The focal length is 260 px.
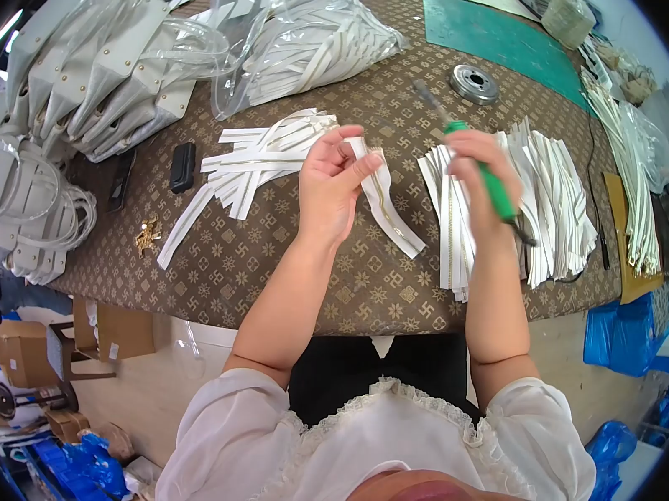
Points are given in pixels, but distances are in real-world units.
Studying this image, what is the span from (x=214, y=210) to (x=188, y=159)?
125 millimetres

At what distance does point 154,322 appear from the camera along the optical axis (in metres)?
1.163

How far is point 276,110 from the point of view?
439mm

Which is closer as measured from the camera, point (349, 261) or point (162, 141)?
point (349, 261)

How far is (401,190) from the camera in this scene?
38.7 cm

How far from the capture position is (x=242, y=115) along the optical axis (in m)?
0.446

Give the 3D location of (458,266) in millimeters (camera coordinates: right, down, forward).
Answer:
(184, 25, 351)

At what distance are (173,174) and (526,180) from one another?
630mm

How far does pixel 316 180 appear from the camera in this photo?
0.255 m

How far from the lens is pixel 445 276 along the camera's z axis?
1.172 feet

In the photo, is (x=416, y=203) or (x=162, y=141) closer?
(x=416, y=203)

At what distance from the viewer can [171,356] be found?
1.141 m

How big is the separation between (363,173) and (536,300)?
0.372 metres

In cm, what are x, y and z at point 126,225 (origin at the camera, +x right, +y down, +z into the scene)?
(-46.0, -5.5, 42.9)

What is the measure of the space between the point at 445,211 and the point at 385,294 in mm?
156

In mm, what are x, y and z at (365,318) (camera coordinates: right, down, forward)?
(44, 98, 357)

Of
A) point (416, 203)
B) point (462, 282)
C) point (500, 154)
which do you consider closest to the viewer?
point (500, 154)

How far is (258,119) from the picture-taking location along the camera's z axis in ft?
1.443

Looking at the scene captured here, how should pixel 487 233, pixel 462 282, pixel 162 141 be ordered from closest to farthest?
pixel 487 233 < pixel 462 282 < pixel 162 141

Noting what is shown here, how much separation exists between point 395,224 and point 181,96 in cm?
56.4

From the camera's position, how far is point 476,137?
0.630 ft

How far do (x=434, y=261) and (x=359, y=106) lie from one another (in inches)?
12.10

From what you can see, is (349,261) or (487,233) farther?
(349,261)
